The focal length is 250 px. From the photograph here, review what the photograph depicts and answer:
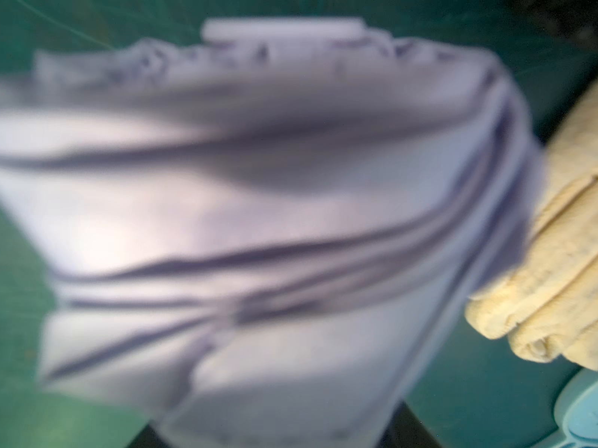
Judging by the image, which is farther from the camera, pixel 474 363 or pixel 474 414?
pixel 474 414

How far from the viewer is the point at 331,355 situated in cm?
7.2

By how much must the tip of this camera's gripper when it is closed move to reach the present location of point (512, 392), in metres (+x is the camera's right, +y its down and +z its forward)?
(0.150, 0.060, 0.096)

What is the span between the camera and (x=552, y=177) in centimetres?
10.7

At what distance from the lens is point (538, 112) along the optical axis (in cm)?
10.0

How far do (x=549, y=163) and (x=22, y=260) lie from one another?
21.9 centimetres

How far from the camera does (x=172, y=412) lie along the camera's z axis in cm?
6.2

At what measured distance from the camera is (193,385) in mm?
70

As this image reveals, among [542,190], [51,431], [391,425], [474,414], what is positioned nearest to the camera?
[391,425]

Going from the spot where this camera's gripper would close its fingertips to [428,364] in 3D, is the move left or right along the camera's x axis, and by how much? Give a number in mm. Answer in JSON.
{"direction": "right", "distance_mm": 81}

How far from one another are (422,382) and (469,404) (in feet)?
0.17

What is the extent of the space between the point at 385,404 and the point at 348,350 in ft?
0.05

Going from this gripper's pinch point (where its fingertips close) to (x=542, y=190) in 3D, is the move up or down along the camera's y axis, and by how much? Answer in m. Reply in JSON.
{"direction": "up", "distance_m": 0.060}

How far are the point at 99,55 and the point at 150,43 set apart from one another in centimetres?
1.7

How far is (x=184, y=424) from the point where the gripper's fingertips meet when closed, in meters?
0.04

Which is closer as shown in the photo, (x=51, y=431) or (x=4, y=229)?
(x=4, y=229)

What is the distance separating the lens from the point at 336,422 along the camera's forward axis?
0.212 feet

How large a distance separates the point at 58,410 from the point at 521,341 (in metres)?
0.27

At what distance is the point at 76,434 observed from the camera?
0.16 m

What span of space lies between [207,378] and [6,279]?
0.11 m

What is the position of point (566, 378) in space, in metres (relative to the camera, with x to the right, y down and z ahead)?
(0.178, 0.097, 0.192)

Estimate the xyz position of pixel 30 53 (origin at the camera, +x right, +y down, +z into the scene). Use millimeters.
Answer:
(-83, -49, 68)

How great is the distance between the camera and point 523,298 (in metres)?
0.13

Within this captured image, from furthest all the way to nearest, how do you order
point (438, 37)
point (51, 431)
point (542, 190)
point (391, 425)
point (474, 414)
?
point (474, 414)
point (51, 431)
point (542, 190)
point (438, 37)
point (391, 425)

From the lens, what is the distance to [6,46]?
66mm

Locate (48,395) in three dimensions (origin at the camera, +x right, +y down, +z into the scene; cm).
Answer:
(-14.8, 9.4, 13.8)

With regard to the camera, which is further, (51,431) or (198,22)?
(51,431)
